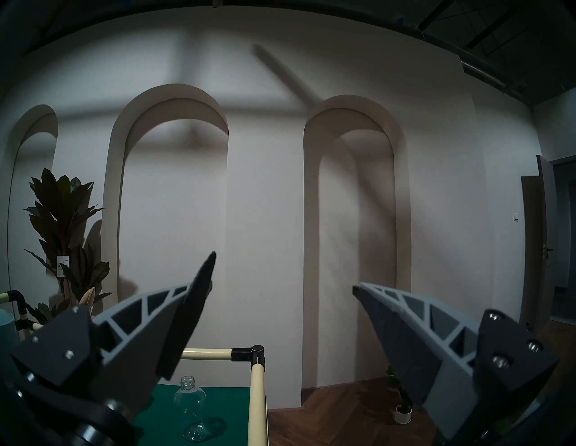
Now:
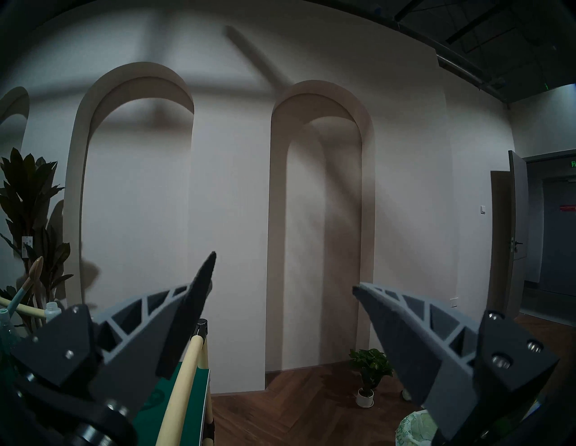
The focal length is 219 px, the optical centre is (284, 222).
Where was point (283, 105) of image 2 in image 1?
[314, 121]
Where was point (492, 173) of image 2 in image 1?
[523, 178]
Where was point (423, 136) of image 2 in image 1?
[455, 145]
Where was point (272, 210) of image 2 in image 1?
[306, 225]
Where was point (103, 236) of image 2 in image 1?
[141, 254]
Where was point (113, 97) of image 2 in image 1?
[146, 118]
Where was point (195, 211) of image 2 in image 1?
[232, 228]
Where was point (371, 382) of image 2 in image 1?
[409, 398]
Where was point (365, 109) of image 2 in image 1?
[395, 121]
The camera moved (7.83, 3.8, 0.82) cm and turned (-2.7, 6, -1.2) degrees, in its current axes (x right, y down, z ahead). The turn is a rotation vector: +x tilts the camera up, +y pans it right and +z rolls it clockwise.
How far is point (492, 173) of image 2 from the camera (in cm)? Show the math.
Match in image 1: (523, 178)
Lens distortion: too large to triangulate
Estimated depth ≈ 223.3 cm
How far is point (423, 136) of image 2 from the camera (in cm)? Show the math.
Match in image 1: (455, 145)
Lens distortion: too large to triangulate
Estimated depth ≈ 173.8 cm
